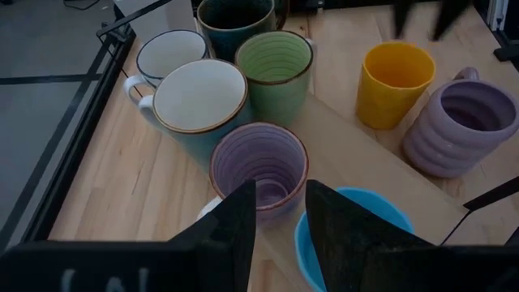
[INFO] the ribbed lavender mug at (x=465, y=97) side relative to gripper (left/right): Right
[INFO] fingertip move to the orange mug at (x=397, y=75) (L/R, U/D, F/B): 191 millimeters to the right; 25 millimeters up; 305 millimeters forward
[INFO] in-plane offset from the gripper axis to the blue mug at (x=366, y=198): 74 millimeters to the right; 53 millimeters down
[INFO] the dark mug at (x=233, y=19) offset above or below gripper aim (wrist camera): 99 millimeters up
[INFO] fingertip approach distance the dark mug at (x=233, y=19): 301 millimeters
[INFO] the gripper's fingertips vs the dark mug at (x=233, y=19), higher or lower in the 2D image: Lower
